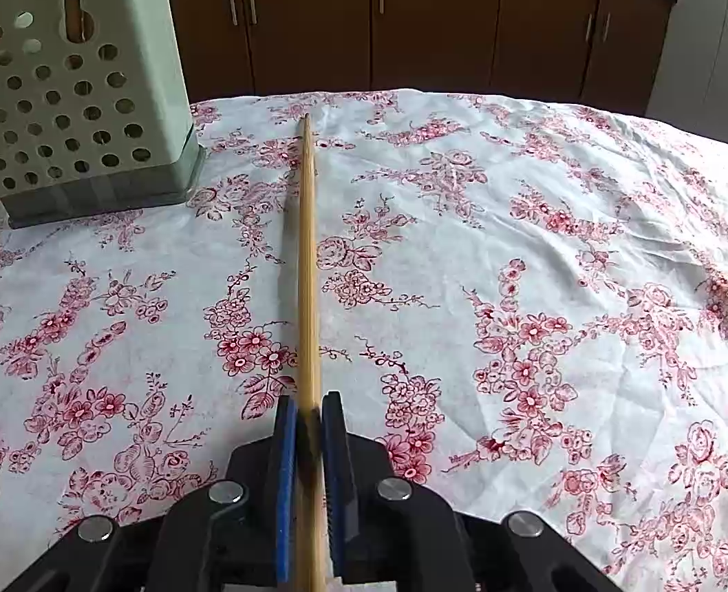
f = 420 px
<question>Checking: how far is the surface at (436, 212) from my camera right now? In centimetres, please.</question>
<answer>Looks like 20.6 centimetres.</answer>
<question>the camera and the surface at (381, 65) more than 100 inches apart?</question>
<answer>No.</answer>
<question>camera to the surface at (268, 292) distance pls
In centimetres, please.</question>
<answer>Its depth is about 16.6 centimetres.</answer>
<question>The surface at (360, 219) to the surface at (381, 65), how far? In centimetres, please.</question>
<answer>Estimated: 125.0 centimetres.</answer>
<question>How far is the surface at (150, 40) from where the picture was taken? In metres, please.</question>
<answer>0.143 metres or so.</answer>
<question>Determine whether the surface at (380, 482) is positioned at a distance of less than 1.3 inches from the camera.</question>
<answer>No.</answer>
